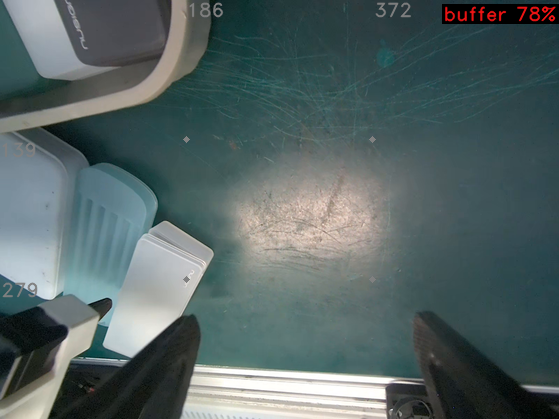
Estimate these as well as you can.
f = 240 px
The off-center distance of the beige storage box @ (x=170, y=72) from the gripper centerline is 0.078 m to the left.
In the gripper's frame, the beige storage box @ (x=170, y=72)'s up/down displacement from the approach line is 0.090 m up.
